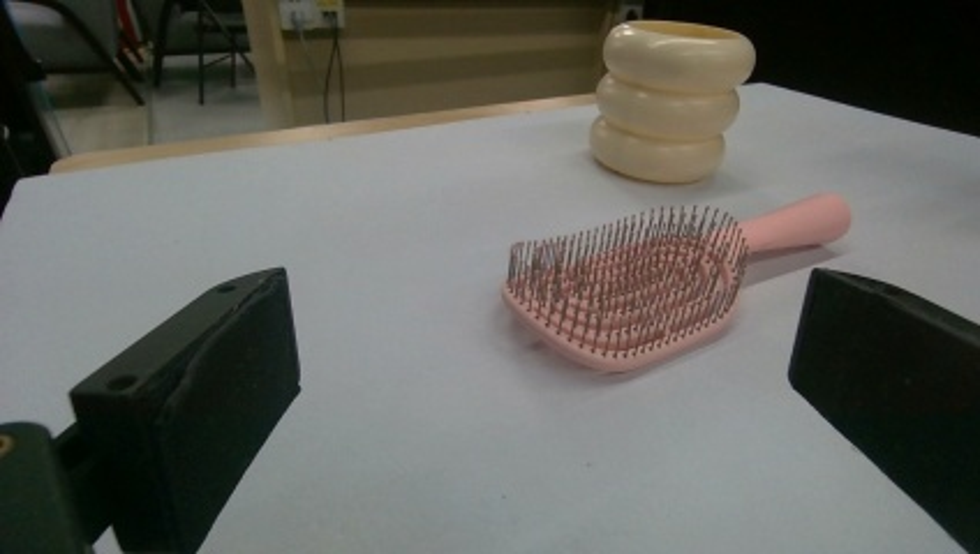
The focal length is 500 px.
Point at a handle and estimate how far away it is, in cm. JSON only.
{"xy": [812, 222], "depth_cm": 28.2}
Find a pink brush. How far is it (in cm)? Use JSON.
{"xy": [620, 289], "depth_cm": 23.2}
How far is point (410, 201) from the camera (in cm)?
33.0
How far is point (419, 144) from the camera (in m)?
0.416
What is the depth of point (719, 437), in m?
0.181
